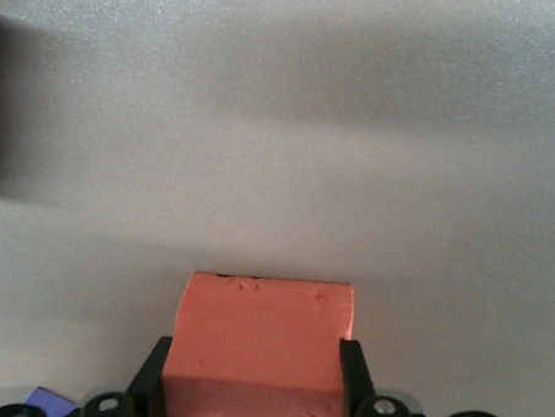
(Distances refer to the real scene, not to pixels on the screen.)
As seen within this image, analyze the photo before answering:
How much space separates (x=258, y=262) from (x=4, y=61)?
112mm

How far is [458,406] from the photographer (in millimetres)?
204

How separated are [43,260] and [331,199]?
11.4 cm

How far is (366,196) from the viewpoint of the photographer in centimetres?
17.1

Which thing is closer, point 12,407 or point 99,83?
point 12,407

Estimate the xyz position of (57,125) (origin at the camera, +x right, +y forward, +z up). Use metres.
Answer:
(-0.077, 0.168, 0.029)

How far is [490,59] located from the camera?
6.00 inches

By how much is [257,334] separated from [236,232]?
4.3 cm

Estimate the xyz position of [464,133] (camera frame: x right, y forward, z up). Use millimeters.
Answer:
(64, 161, 26)

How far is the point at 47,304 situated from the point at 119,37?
110 millimetres

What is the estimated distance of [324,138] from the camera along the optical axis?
0.539 ft

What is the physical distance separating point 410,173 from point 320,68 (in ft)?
0.159

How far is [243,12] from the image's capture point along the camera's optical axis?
0.151m

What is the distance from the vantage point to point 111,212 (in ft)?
0.586

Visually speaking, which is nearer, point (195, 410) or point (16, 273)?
point (195, 410)

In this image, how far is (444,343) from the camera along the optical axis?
0.632 feet

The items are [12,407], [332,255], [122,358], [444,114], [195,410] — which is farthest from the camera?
[122,358]

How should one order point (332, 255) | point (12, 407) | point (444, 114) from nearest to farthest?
point (12, 407), point (444, 114), point (332, 255)

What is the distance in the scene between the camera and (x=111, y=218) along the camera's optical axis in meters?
0.179

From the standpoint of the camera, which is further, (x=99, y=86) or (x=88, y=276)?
(x=88, y=276)

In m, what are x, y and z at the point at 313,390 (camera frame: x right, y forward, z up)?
(0.010, 0.130, -0.049)

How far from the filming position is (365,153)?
16.6 cm

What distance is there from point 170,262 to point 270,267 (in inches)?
1.51
